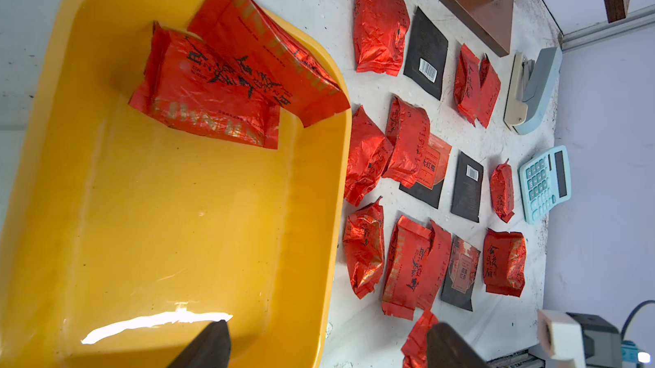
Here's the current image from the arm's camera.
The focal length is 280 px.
**Question:** Tell me the up/down offset of the red foil sachet at (380, 9) relative to the end effector's line of sight in the wrist image.
**Answer:** 4.3 in up

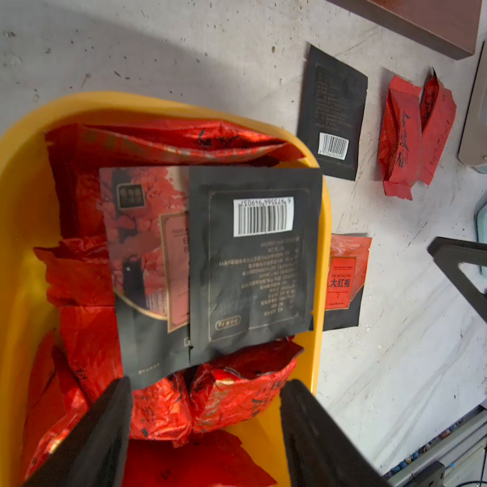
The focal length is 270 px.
**Question:** Tell me the up/down offset of the black barcode tea bag at (253, 207) relative to the end effector's line of sight in the wrist image.
**Answer:** 1.7 in up

